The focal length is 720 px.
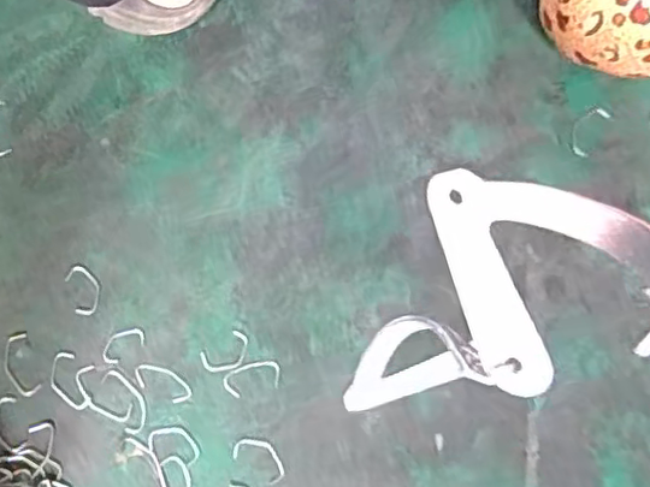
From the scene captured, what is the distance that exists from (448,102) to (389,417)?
0.688ft

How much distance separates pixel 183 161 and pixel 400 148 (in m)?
0.14

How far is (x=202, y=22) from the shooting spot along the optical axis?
0.48 meters

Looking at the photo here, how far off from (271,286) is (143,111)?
0.14m

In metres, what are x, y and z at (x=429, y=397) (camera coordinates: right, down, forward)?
(0.056, 0.092, 0.472)

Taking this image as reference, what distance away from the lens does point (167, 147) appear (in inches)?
18.30

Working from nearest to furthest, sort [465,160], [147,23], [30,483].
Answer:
[30,483], [147,23], [465,160]

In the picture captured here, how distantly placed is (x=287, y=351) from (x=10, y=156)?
0.713ft

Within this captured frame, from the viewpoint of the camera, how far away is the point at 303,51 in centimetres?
49.8

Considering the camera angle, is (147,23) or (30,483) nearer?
(30,483)

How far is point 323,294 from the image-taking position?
1.539 ft

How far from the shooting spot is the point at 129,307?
43.8cm

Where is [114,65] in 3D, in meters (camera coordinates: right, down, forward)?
(-0.143, -0.122, 0.467)

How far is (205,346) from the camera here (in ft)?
1.46

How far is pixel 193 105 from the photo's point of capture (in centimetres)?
47.3

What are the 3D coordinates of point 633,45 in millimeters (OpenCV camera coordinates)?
(165, -114, 454)

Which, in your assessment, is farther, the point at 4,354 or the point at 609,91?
the point at 609,91

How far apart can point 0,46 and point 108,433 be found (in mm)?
266

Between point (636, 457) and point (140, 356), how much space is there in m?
0.30

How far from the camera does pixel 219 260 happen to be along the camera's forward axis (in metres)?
0.46

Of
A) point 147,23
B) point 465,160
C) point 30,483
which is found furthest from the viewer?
point 465,160

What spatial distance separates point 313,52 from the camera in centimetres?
50.0

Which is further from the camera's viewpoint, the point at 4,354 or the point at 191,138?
the point at 191,138
